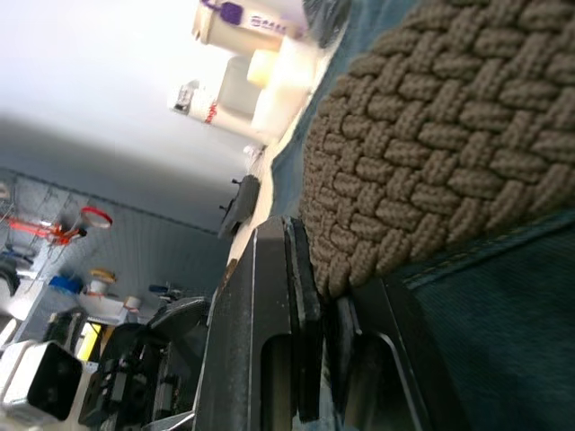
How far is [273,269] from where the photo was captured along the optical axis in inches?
2.54

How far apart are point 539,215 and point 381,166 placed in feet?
0.083

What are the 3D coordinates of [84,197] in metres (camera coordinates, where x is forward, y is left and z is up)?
(0.966, 0.560, 0.038)

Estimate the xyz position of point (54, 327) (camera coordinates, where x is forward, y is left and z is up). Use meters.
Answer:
(0.248, 0.166, -0.084)

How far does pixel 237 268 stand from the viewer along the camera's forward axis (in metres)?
0.070

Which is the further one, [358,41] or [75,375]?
[358,41]

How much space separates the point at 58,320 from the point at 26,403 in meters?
0.057

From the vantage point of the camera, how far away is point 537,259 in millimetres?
110

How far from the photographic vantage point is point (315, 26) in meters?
0.507

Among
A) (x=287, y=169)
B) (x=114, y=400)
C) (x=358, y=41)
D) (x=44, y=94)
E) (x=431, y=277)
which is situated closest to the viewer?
(x=431, y=277)

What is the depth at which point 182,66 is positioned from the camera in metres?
0.741

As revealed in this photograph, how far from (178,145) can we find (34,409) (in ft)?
2.576

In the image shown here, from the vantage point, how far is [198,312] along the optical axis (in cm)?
27.8

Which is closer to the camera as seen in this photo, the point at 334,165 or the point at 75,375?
the point at 334,165

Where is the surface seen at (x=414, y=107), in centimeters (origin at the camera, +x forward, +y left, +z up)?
(5.9, -2.2, 1.8)

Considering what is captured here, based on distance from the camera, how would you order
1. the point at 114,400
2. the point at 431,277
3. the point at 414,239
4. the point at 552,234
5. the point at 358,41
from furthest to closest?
the point at 358,41
the point at 114,400
the point at 431,277
the point at 552,234
the point at 414,239

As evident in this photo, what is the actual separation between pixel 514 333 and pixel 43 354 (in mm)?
259

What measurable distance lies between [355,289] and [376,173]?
0.021 metres

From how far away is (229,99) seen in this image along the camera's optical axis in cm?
72.7

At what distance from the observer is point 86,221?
1.059 m

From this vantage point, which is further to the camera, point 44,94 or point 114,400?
point 44,94

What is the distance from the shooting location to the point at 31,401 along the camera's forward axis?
0.211 metres
